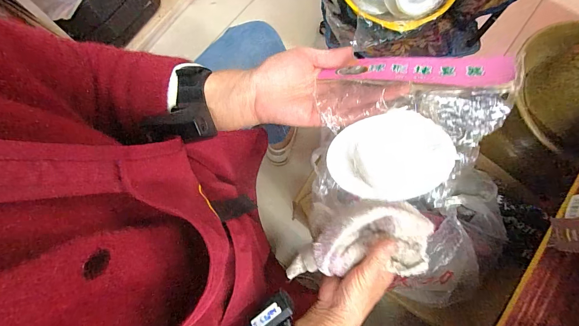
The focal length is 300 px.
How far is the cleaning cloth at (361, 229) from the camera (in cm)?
35.8
